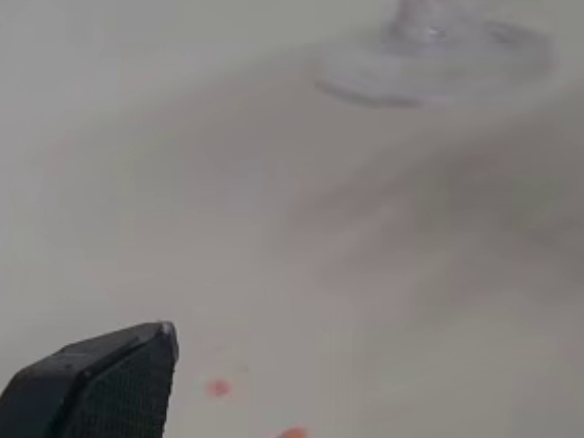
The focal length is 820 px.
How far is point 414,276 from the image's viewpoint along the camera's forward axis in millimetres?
267

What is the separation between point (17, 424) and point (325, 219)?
22.1 cm

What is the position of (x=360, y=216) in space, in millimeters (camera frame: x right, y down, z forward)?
(25, -1, 291)

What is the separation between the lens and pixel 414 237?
282 millimetres

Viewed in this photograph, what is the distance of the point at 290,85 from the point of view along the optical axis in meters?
0.359

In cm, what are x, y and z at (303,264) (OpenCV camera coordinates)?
(0.4, 1.5, 27.1)

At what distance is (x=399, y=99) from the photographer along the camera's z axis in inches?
13.89

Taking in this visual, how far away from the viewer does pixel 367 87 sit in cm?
36.0

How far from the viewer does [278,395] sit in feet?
0.753

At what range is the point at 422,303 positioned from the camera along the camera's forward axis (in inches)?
10.10

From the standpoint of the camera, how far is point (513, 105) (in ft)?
1.150

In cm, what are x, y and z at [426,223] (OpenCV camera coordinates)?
(4.8, 0.2, 28.8)

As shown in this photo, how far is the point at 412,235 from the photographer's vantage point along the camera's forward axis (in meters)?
0.283
